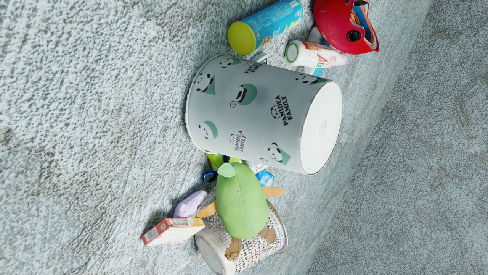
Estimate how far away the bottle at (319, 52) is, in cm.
100.8
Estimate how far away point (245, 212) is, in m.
0.824
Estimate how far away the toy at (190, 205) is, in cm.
85.0
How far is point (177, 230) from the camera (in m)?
0.815
